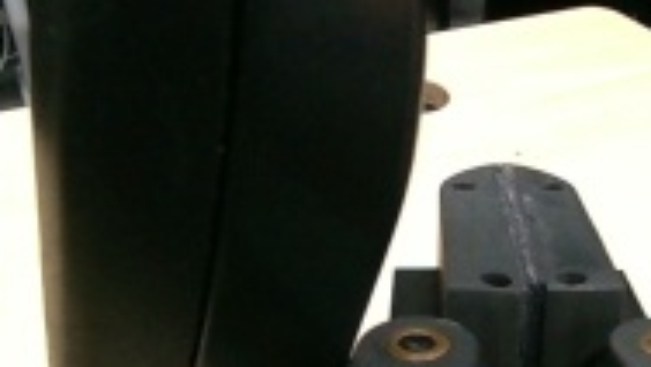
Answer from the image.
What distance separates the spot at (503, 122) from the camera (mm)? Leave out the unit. 498
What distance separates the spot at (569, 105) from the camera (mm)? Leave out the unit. 519
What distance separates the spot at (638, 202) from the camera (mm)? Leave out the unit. 423
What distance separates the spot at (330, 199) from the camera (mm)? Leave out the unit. 70
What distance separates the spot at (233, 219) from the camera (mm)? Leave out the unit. 70
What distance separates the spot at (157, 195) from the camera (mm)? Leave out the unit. 70
